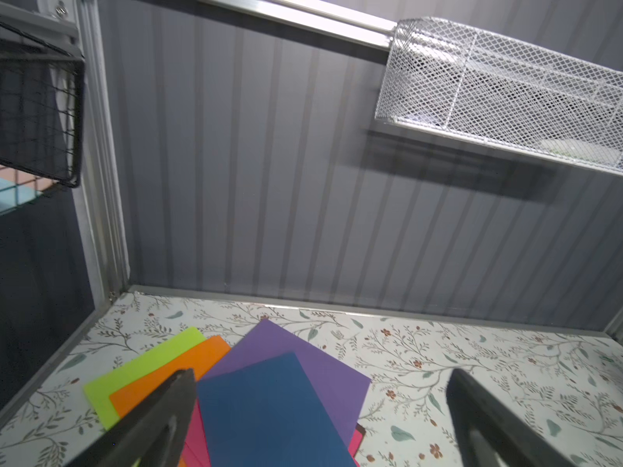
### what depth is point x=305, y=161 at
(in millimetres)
466

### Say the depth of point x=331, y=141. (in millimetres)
455

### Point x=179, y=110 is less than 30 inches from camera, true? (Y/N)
Y

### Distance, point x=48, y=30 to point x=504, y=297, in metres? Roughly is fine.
0.91

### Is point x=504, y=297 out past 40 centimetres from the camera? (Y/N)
Y

